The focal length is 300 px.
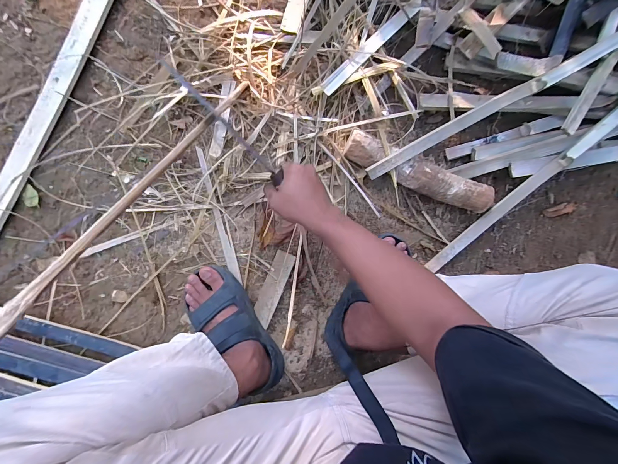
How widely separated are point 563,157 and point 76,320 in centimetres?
104.0

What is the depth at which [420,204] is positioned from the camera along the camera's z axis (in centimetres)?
65.6

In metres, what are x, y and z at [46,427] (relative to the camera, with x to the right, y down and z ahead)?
(-0.219, 0.163, 0.250)

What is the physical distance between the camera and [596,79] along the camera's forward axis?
578 millimetres

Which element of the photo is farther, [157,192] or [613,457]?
[157,192]

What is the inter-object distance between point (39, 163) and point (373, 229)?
2.184 ft

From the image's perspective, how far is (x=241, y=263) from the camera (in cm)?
61.4

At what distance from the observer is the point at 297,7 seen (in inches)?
20.04

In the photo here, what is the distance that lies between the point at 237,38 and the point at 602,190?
2.924 feet

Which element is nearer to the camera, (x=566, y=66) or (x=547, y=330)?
(x=547, y=330)

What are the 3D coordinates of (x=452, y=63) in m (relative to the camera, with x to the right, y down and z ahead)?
(0.296, -0.349, 0.624)

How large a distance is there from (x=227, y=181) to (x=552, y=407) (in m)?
0.558

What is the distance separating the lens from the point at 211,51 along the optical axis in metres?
0.573

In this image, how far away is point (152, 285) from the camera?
59.9 cm

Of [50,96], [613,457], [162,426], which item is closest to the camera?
[613,457]

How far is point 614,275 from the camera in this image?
1.104 feet

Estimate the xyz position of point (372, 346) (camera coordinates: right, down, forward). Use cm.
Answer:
(11.3, 20.3, 53.7)

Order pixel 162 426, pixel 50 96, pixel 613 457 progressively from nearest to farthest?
pixel 613 457 < pixel 162 426 < pixel 50 96

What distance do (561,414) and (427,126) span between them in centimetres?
58.3

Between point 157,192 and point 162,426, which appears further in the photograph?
point 157,192

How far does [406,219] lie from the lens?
0.658 m

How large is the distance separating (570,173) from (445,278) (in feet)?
1.544

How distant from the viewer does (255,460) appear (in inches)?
13.50
